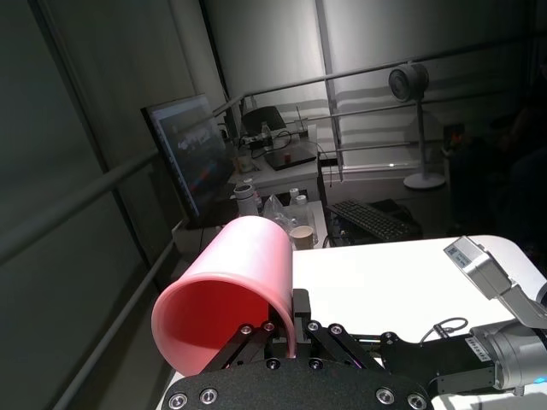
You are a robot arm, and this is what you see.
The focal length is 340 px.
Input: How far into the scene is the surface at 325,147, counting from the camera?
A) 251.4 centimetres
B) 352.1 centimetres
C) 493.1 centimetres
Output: B)
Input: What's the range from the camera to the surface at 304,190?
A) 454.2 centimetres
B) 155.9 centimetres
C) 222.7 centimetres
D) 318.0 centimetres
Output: B)
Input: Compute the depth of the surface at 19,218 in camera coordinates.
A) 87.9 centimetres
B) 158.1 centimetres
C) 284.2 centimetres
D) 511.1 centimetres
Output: A)
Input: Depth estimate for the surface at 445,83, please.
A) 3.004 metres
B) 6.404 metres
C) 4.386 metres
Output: A)
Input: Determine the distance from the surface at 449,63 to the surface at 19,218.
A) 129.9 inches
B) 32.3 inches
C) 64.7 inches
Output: A)
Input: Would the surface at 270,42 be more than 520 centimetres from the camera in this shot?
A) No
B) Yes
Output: A)
